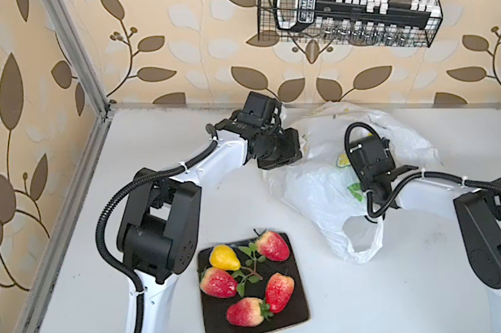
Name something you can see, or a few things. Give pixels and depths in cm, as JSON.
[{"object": "back wire basket", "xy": [301, 3], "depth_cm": 85.6}]
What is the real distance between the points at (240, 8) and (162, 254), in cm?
65.6
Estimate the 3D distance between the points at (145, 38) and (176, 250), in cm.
70.7
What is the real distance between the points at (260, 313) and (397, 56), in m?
0.725
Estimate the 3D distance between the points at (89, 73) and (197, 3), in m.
0.375
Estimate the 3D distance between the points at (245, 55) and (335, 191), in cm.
47.3
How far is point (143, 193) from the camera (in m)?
0.581
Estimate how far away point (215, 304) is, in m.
0.866
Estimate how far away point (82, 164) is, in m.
1.171
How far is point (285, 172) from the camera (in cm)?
92.6
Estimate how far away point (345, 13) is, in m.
0.863
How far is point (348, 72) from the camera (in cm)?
118.1
